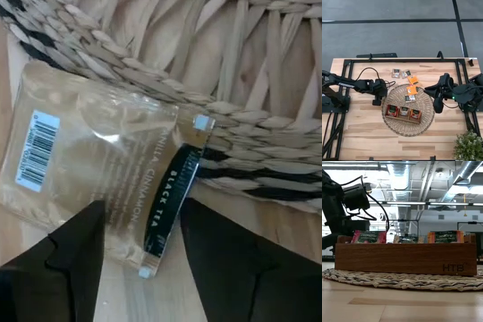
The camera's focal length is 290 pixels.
The gripper is lined up with the pale tea sachet at (99, 170) once it moves two centimetres left and two centimetres up.
The pale tea sachet at (99, 170) lies at roughly eleven centimetres from the camera.
